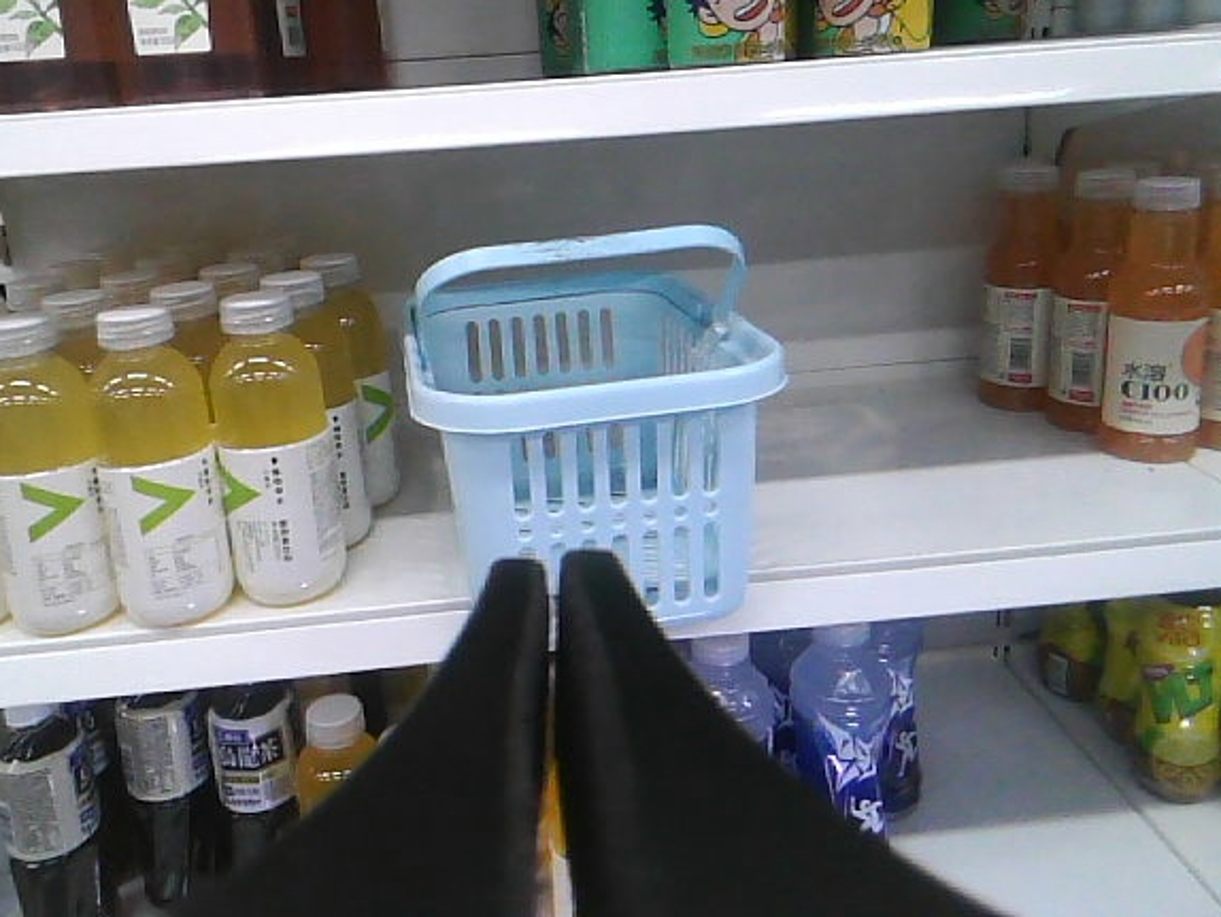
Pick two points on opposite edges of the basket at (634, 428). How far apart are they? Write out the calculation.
Actual size ≈ 15.9 cm
Endpoints: (444, 449), (753, 416)
Size in the image = √((753 − 444)² + (449 − 416)²) = 311 px
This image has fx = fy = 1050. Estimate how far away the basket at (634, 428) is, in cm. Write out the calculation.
Depth = focal length × actual size / size in the image = 1050 × 15.9 / 311 = 53.7 cm
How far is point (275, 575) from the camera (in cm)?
61.8
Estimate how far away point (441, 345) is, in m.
0.739
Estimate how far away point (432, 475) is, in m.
0.807
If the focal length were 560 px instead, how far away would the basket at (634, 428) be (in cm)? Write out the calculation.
Depth = focal length × actual size / size in the image = 560 × 15.9 / 311 = 28.6 cm
